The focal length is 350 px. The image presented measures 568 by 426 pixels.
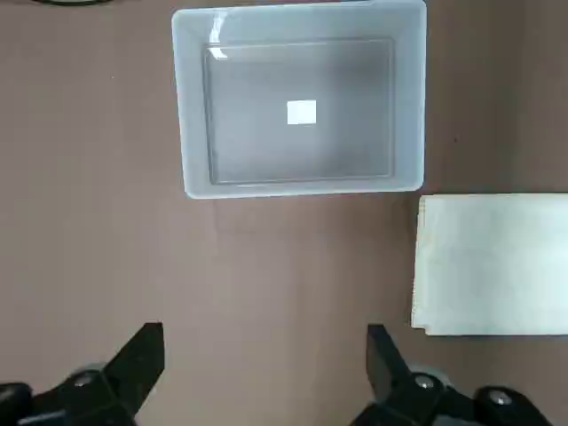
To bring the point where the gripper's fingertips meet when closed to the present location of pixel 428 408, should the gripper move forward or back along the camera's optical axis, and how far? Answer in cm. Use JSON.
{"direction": "back", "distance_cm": 7.1}

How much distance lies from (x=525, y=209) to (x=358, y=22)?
393 millimetres

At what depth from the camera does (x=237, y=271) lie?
23.14 inches

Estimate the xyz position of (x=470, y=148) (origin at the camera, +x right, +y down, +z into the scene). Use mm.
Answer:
(299, -112, 552)

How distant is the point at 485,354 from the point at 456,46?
0.520 m

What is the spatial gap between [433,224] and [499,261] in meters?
0.127

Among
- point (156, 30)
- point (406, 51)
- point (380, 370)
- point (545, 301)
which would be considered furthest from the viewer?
point (545, 301)

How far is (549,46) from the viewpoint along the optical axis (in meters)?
0.526

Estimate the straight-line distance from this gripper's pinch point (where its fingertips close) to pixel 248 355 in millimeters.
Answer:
497

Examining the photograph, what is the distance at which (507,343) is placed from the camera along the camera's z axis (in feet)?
1.965

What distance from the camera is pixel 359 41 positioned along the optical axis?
0.530 metres

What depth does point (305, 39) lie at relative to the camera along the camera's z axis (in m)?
0.526

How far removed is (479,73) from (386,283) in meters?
0.367

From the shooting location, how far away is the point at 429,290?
0.579m

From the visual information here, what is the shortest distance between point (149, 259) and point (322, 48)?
0.446m

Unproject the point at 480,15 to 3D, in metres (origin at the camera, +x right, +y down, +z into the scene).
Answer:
(0.298, -0.309, 0.521)

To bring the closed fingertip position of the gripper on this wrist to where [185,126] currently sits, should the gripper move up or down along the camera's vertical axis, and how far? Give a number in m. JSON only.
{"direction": "up", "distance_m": 0.173}

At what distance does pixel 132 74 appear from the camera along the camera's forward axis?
0.541 metres

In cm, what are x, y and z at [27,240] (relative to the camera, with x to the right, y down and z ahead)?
(-44.3, 3.8, 58.4)

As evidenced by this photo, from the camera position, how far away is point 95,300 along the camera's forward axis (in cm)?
59.9

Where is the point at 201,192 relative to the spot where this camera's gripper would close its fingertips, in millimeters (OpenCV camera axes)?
(-114, -88, 341)

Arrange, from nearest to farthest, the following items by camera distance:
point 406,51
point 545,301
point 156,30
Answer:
point 406,51
point 156,30
point 545,301

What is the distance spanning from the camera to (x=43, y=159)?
1.849ft

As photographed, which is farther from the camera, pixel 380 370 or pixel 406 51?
pixel 406 51

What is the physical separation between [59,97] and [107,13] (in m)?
0.152

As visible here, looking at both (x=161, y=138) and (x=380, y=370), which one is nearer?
(x=380, y=370)

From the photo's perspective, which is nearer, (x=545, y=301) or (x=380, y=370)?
(x=380, y=370)
